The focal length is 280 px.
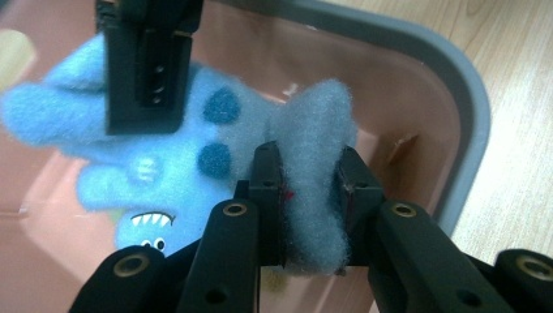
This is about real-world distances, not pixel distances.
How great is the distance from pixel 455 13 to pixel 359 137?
11.1 cm

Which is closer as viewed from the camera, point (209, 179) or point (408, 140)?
point (209, 179)

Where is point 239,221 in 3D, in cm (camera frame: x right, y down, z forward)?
(-0.8, 1.5, 6.5)

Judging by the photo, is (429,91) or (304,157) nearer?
(304,157)

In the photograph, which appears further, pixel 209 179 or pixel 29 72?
pixel 29 72

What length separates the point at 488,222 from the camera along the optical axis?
0.150m

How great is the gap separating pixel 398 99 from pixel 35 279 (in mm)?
228

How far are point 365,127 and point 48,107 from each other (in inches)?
5.96

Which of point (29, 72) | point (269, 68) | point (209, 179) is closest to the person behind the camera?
point (209, 179)

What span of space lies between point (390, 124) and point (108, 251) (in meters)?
0.198

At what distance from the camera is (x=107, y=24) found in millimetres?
79

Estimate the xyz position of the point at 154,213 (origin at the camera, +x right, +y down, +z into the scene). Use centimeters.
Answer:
(-4.3, 2.0, 10.1)

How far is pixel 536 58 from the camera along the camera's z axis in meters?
0.170

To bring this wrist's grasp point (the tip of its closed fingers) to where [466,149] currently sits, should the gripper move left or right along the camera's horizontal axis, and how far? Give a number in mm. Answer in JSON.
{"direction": "right", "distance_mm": 46}

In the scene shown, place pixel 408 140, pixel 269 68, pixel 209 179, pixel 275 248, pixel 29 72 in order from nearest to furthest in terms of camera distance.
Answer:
pixel 275 248 < pixel 209 179 < pixel 408 140 < pixel 269 68 < pixel 29 72

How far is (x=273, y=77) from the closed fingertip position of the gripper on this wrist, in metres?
0.085

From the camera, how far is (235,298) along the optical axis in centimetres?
4.6

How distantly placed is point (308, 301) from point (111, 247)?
0.448 ft

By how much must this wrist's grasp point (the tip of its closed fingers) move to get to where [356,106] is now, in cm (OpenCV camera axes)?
(3.4, -3.5, 4.1)

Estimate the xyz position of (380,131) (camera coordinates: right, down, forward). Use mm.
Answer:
(61, -15, 166)

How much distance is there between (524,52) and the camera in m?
0.172

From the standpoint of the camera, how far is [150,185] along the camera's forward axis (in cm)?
11.7

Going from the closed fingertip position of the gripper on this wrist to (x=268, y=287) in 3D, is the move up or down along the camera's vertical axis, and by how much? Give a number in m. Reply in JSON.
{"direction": "down", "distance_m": 0.067}

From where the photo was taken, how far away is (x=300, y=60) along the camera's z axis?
0.462 feet

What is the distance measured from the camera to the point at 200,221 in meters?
0.097

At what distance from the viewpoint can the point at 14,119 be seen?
86 mm

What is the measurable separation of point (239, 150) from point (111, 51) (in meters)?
0.048
